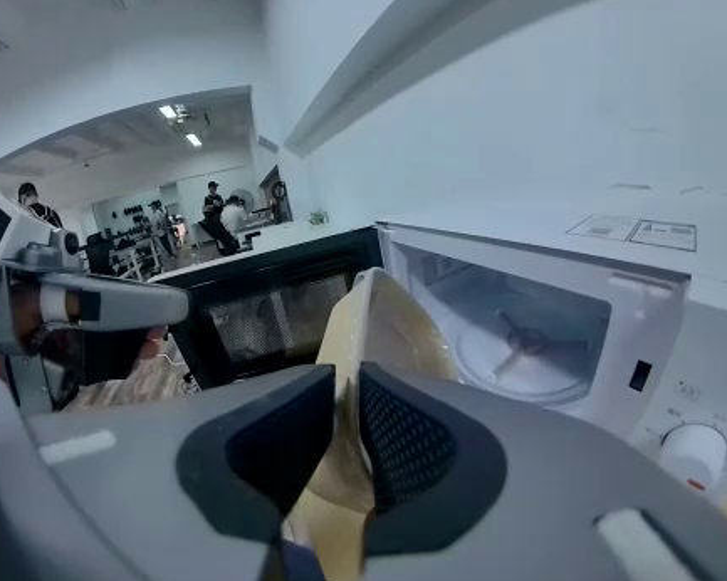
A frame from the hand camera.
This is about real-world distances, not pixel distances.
The distance of pixel <370, 254> from pixel <341, 103> is about 3.8 ft.
From the look of it, pixel <334, 178> is 5.0 ft from the camera.
In camera coordinates, pixel <491, 145> has a depth of 1.7 ft.
distance from pixel <239, 133> to pixel <334, 178> is roughly 13.0 ft
